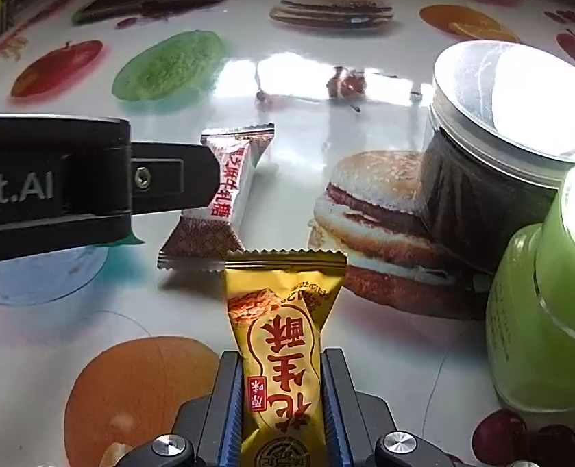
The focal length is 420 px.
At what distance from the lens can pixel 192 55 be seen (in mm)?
262

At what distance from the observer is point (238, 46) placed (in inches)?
10.36

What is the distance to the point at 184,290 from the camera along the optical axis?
0.150 metres

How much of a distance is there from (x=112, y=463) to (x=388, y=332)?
0.330ft

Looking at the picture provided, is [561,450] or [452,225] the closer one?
[561,450]

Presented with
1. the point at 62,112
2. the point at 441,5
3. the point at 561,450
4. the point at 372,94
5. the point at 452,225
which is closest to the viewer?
the point at 561,450

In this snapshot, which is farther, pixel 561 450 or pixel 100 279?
pixel 100 279

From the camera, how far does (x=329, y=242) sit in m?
0.158

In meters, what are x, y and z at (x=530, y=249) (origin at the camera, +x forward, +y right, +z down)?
(0.100, 0.065, 0.004)

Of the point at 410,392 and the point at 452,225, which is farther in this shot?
the point at 452,225

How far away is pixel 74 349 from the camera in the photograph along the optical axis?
0.139 metres

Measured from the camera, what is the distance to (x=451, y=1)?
29.9 centimetres

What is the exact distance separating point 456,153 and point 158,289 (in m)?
0.114

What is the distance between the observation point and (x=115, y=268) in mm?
160

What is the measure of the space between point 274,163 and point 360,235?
2.15 inches

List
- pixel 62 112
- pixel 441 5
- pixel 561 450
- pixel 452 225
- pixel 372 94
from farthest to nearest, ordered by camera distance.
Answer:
pixel 441 5, pixel 62 112, pixel 372 94, pixel 452 225, pixel 561 450

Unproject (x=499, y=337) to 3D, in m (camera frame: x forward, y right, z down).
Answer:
(0.108, 0.061, 0.029)

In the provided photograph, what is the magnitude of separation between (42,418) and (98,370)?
30mm

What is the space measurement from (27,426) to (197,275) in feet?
0.289

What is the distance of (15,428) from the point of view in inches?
4.73

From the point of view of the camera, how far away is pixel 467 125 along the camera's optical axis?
0.110 metres

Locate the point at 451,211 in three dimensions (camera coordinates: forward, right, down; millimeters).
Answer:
(141, 58, -8)

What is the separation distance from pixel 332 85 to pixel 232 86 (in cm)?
5.6
